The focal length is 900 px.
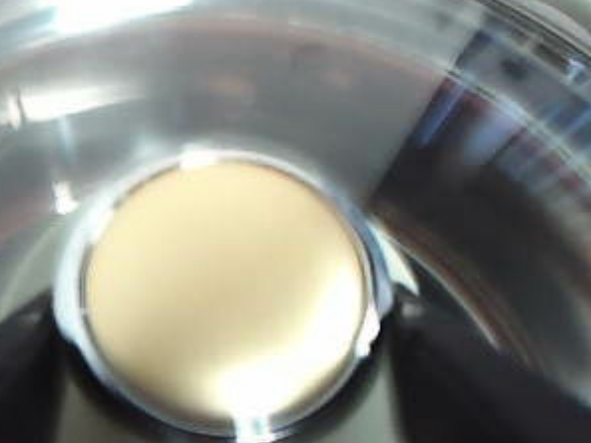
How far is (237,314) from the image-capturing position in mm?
111

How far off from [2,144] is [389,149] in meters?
0.100

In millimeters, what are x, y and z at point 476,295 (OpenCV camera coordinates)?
(49, 20, 253)

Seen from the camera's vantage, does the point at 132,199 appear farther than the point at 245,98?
No

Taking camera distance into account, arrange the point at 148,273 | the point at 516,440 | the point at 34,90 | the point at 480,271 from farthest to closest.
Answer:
the point at 480,271, the point at 34,90, the point at 148,273, the point at 516,440

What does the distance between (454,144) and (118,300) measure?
14.1 centimetres

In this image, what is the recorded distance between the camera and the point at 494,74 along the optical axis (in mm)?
224

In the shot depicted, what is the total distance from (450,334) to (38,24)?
0.139 m

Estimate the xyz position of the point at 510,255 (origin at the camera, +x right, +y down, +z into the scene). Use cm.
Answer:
(5.5, 0.8, 23.8)

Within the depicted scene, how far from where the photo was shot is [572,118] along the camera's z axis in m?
0.217

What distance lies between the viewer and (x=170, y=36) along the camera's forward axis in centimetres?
22.3

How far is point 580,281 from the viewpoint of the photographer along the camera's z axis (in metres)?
0.223

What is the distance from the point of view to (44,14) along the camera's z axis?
0.692 ft

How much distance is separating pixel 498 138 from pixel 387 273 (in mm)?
116

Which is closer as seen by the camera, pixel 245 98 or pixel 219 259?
pixel 219 259

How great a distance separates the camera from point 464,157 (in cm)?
23.4

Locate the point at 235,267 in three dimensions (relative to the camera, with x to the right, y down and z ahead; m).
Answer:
(-0.008, 0.006, 0.114)

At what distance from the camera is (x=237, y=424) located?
0.350 ft

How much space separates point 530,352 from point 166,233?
6.08 inches

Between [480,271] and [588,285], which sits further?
[480,271]

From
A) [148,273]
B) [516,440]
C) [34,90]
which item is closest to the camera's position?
[516,440]

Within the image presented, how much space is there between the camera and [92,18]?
215 millimetres

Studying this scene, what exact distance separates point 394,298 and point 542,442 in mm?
38
